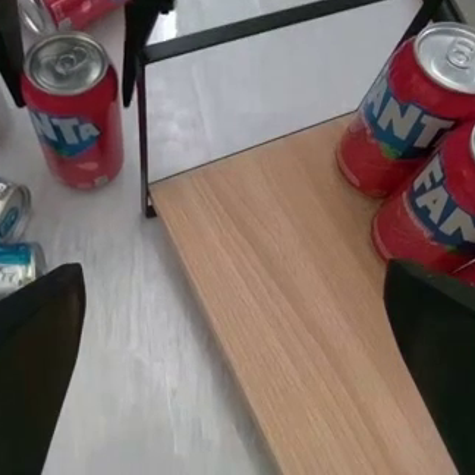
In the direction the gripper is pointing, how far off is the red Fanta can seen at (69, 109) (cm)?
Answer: 21.0
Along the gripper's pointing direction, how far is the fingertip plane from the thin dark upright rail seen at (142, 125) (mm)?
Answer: 189
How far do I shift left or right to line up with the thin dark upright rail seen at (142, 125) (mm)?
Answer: 36 left
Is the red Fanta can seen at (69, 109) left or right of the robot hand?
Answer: left
